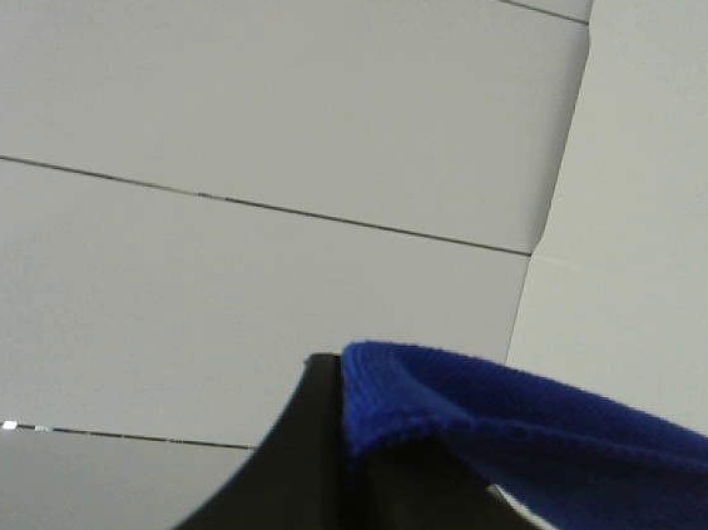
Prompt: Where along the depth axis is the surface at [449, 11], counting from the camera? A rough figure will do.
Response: 100 centimetres.

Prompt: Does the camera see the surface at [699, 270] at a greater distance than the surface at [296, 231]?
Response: No.

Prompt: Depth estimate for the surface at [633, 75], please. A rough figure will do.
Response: 91 centimetres.

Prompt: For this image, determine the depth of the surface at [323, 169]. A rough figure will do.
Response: 102 centimetres.

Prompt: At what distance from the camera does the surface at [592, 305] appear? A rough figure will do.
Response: 92 centimetres.

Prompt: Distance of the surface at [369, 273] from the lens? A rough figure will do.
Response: 107 centimetres.

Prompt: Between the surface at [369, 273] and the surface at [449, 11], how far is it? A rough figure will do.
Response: 45 centimetres.

